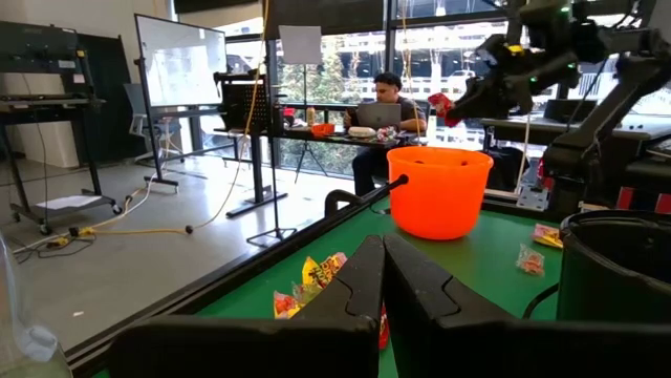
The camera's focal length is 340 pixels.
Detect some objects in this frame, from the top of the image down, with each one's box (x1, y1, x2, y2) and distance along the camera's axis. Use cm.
1. whiteboard: [135, 15, 226, 107], 343.0 cm
2. office chair: [124, 84, 181, 163], 420.1 cm
3. laptop: [356, 103, 402, 129], 239.9 cm
4. orange plastic bucket: [387, 147, 493, 240], 52.1 cm
5. black bucket: [557, 211, 671, 323], 23.7 cm
6. clear candy wrapper: [516, 244, 544, 276], 49.4 cm
7. yellow candy packet: [302, 257, 329, 288], 42.5 cm

